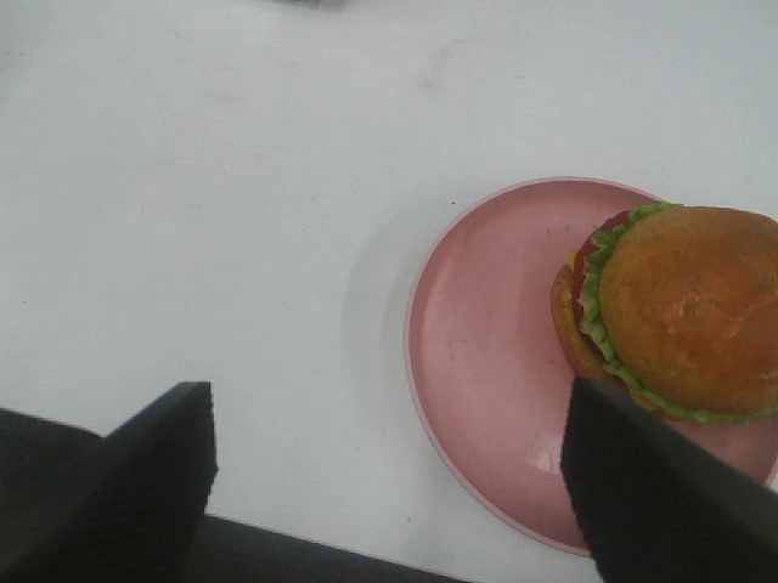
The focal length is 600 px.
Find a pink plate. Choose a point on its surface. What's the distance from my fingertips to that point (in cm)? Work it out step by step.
Where the fingertips would meet: pixel (390, 425), depth ≈ 12.0 cm
Pink plate: pixel (486, 377), depth ≈ 33.8 cm
Forward = object depth - fingertip depth = 33.8 - 12.0 = 21.8 cm
Right of the fingertips ≈ 5.4 cm
Down from the fingertips ≈ 3.0 cm
Straight-line distance = √(forward² + right² + down²) = √(21.8² + 5.4² + 3.0²) = 22.7 cm
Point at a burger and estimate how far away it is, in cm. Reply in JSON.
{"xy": [675, 317], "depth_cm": 26.0}
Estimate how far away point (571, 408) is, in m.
0.118
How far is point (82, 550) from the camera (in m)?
0.071
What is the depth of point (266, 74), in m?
0.422
